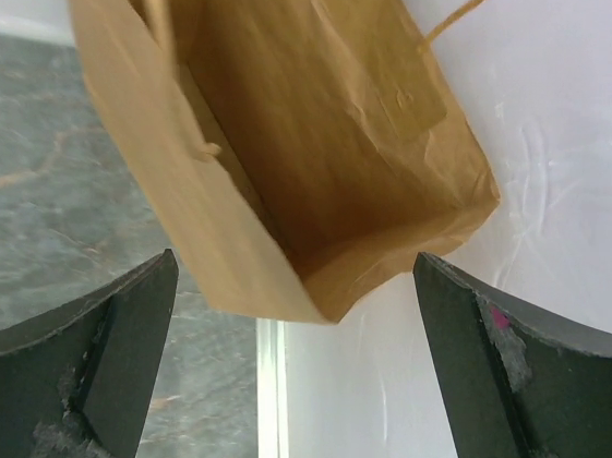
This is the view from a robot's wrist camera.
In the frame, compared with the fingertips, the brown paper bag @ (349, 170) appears higher.
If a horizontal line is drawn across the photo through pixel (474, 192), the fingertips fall below it.
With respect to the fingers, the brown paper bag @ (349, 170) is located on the right.
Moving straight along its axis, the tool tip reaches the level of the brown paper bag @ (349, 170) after 5.9 in.
